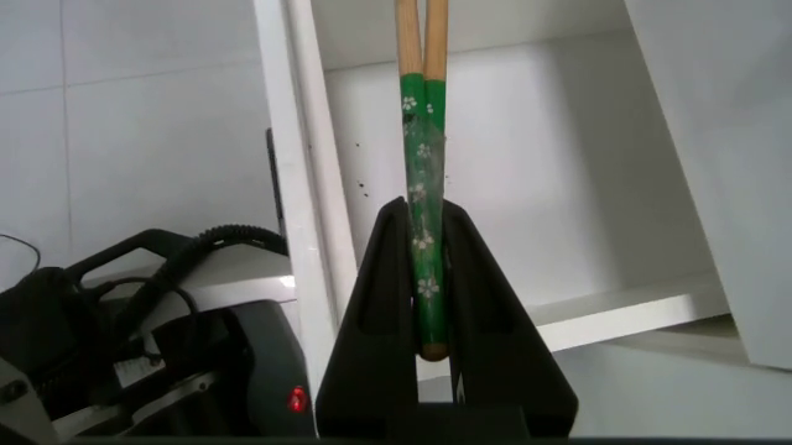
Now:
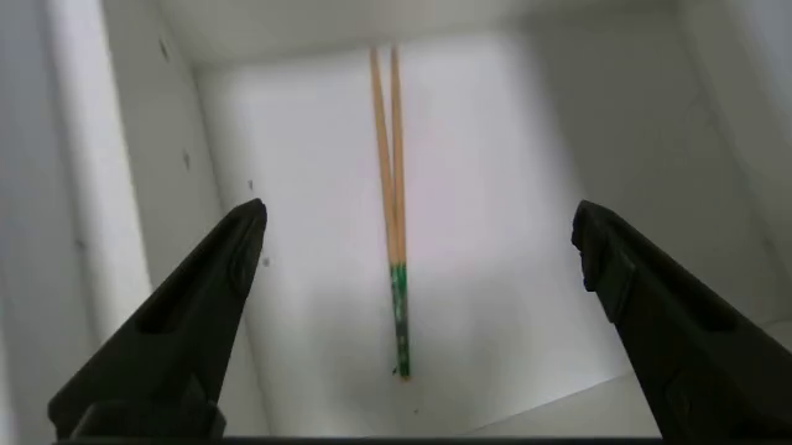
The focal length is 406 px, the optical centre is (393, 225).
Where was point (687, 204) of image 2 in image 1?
[681, 170]
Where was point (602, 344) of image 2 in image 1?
[606, 264]
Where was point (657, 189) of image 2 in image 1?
[658, 159]
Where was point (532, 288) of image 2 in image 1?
[557, 223]
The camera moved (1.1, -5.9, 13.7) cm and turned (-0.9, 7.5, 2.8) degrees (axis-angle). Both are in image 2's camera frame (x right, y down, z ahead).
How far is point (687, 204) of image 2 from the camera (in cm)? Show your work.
In image 1: (681, 170)
Lens distortion: small
Without the rotation = (681, 170) rotated by (0.9, -7.5, -2.8) degrees = (605, 156)
Parallax in x = 605 − 687 = -82 px
Pixels from centre = 605 − 393 = 212 px
Depth = (focal length × move right − pixels from centre × move ahead) ÷ parallax = (406 × 1.1 − 212 × 13.7) ÷ (-82) = (446.6 − 2904.4) ÷ (-82) = -2457.8 ÷ (-82) = 30.0 cm
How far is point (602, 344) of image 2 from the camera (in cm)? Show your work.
In image 1: (606, 264)
Lens distortion: small
Without the rotation = (606, 264) rotated by (0.9, -7.5, -2.8) degrees = (543, 247)
Parallax in y = 247 − 344 = -97 px
Pixels from centre = 247 − 225 = 22 px
Depth = (focal length × move down − pixels from centre × move ahead) ÷ parallax = (406 × (-5.9) − 22 × 13.7) ÷ (-97) = (-2395.4 − 301.4) ÷ (-97) = -2696.8 ÷ (-97) = 27.8 cm
